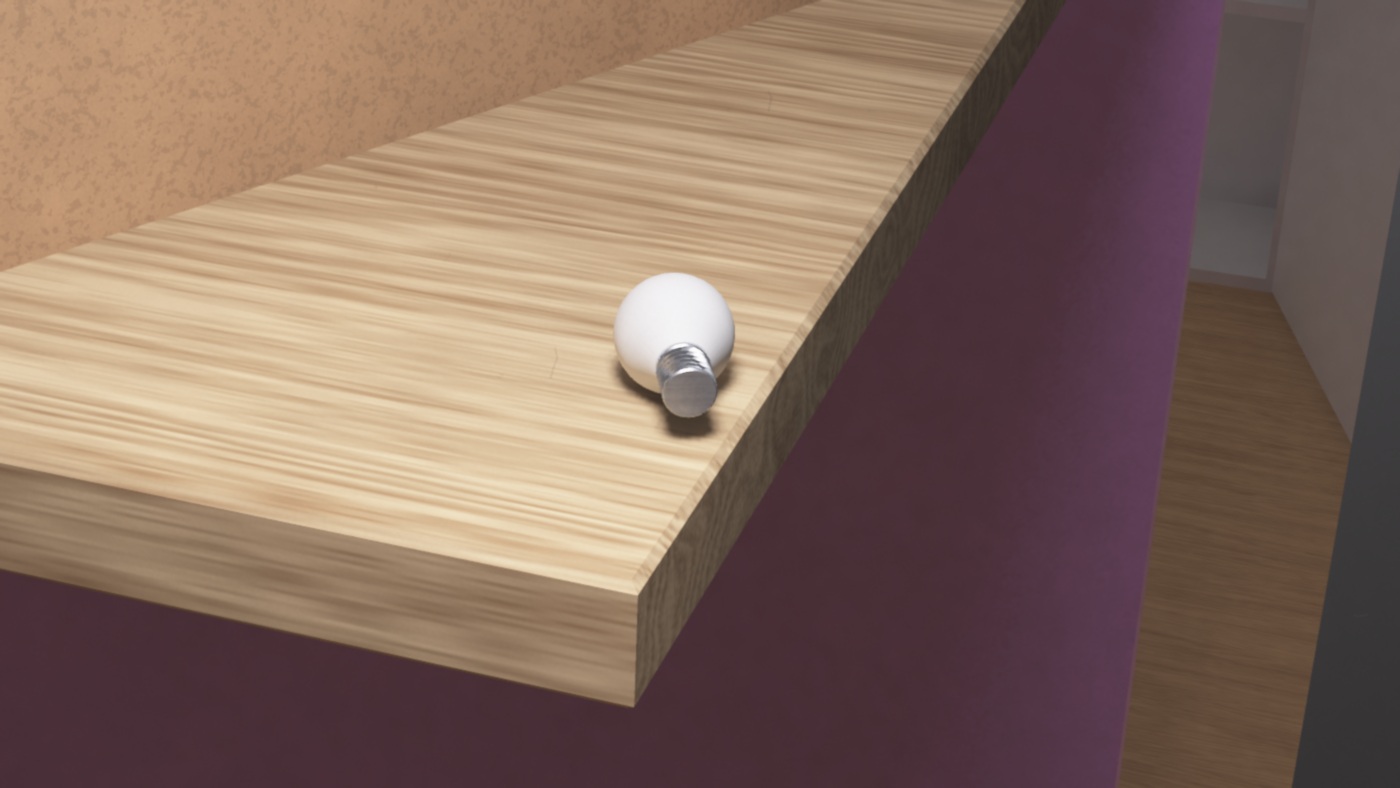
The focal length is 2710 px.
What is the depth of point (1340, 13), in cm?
260.9
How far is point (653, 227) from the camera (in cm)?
66.6
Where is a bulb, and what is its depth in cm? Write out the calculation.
Location: (675, 340)
Endpoints: (615, 320), (728, 361)
Apparent span = sqrt((728 - 615)^2 + (361 - 320)^2) = 120 px
Real span: about 2.6 cm
Distance from the camera = focal length * real span / apparent span = 2710 * 2.6 / 120 = 58.7 cm
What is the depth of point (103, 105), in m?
0.64
